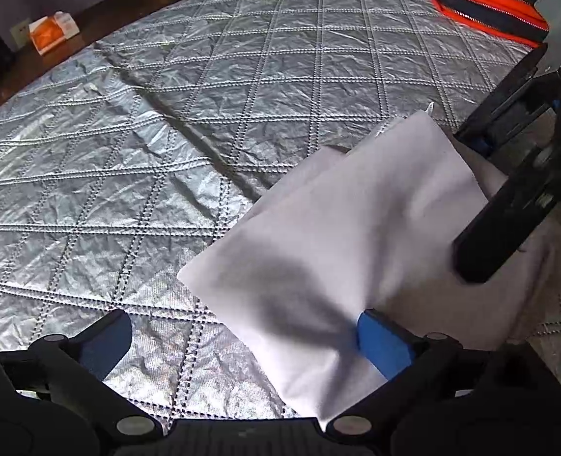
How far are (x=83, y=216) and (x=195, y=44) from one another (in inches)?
8.94

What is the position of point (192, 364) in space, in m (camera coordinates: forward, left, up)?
(0.165, 0.042, -0.066)

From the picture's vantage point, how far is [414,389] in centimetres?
7.3

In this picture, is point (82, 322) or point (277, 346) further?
point (82, 322)

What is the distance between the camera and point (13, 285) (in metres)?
0.202

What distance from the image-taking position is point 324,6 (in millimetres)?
377

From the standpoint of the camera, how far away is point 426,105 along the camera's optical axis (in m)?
0.255

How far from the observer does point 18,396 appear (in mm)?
56

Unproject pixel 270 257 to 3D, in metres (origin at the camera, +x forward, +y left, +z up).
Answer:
(0.162, 0.004, -0.013)

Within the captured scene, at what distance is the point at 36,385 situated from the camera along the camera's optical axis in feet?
0.247

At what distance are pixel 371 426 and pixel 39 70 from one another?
3.261 feet

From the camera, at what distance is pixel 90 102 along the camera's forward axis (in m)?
0.316

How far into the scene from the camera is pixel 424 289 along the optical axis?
0.145 m

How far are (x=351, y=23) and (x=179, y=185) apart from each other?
262 millimetres

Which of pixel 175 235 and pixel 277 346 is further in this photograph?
pixel 175 235

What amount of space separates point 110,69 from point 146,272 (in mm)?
264

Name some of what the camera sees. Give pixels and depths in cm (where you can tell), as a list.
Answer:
- silver quilted bed cover (100, 178): 24.9 cm
- grey garment (350, 247)

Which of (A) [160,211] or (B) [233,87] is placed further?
(B) [233,87]
